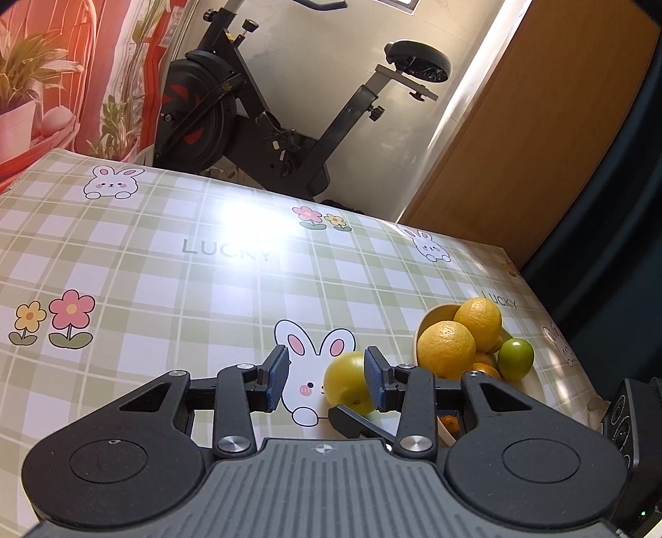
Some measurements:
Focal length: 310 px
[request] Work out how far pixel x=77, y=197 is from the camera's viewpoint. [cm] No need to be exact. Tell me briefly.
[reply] The distance from the camera to pixel x=77, y=197 is 25 cm.
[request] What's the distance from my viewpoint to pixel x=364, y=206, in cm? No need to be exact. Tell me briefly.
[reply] From where the picture was taken, pixel x=364, y=206 is about 141 cm away.
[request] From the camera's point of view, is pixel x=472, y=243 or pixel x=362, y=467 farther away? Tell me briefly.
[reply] For pixel x=362, y=467 versus pixel x=472, y=243, the deeper object is pixel x=472, y=243.
